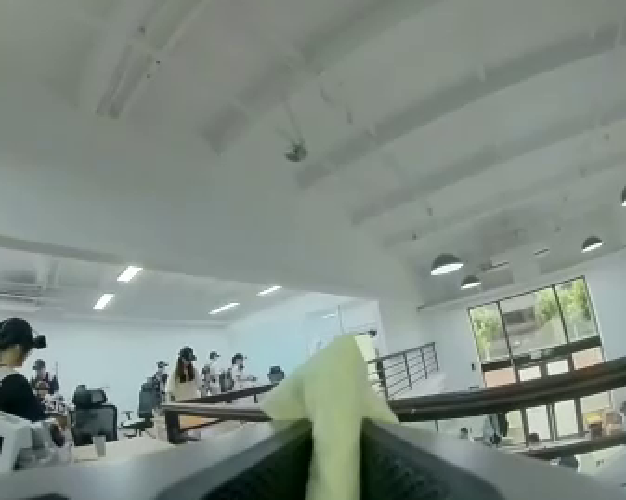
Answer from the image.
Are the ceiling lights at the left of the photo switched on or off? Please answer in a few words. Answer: They are switched on.
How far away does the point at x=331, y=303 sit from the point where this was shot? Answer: 18.5 ft or so.
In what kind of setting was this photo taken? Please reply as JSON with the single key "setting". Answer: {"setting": "a large indoor workspace with a white ceiling"}
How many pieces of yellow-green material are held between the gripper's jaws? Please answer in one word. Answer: One
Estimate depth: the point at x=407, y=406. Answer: Looks like 2.6 ft.
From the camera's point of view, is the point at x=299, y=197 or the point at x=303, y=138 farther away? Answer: The point at x=299, y=197 sits farther back.
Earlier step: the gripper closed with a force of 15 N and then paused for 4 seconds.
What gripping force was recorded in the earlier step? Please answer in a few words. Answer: A force of 15 N.
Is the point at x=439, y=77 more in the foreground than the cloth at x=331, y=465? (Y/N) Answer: N
